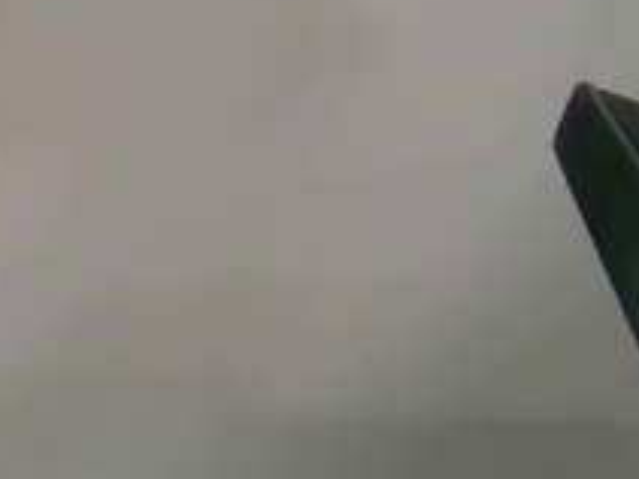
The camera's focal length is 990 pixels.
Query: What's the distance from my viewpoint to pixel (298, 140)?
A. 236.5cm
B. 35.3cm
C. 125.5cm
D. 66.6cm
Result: B
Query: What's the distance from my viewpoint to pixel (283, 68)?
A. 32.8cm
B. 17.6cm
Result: A
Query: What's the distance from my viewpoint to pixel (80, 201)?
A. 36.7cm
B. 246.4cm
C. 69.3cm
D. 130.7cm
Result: A
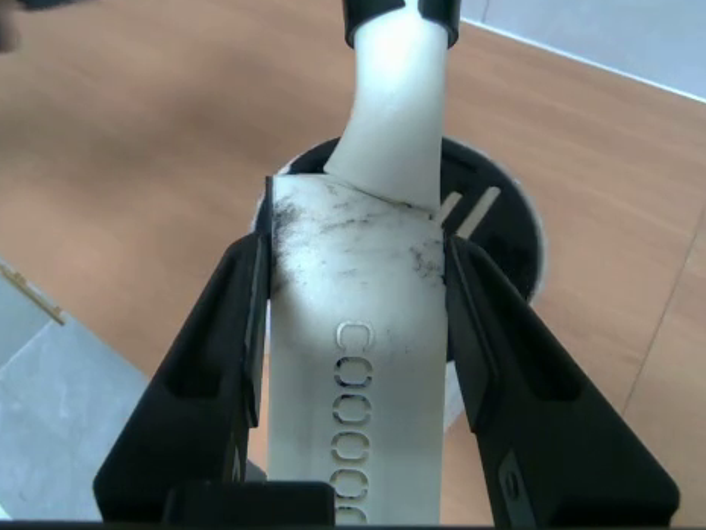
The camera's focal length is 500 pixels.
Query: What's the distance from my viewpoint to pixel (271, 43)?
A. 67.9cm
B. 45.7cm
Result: A
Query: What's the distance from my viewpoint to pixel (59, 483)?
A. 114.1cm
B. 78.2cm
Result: A
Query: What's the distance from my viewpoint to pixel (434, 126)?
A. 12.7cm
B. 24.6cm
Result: A
